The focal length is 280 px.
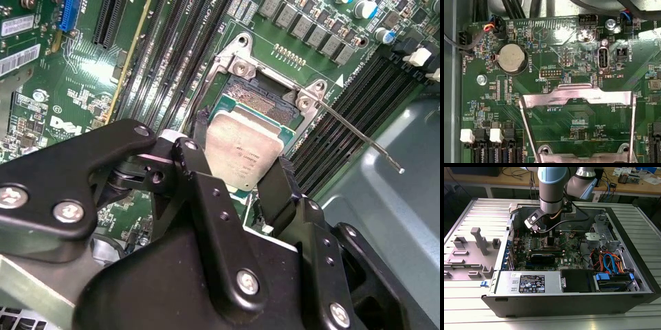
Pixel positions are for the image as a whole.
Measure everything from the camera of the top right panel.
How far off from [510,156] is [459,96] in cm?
5.9

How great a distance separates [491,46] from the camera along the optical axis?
21.2 cm

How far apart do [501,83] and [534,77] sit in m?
0.03

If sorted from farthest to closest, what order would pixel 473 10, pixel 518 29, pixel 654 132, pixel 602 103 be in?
pixel 473 10 > pixel 518 29 > pixel 602 103 > pixel 654 132

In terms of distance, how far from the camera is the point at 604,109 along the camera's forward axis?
0.617 feet

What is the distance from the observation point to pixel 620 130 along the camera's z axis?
0.18m

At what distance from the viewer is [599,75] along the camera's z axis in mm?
193

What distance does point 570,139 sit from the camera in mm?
189

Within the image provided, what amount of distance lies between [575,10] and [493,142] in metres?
0.12

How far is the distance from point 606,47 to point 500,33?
0.246ft

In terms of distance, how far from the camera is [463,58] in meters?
0.21

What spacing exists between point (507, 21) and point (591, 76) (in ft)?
0.24

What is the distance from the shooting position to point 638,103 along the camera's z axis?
184 mm

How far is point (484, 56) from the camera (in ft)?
0.69

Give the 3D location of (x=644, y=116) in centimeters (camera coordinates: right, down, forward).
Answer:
(6.3, 2.4, 18.2)

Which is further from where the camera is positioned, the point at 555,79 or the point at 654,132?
the point at 555,79

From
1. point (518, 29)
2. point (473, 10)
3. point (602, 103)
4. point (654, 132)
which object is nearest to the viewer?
point (654, 132)

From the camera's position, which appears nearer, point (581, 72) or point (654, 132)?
point (654, 132)

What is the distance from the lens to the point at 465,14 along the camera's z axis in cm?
22.5

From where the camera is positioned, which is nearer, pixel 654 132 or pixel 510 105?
pixel 654 132

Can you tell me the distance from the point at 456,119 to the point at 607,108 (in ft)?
0.36

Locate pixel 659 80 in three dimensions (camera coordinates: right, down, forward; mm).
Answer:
(72, -1, 182)

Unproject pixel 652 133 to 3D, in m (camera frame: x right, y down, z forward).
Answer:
(0.064, 0.033, 0.170)
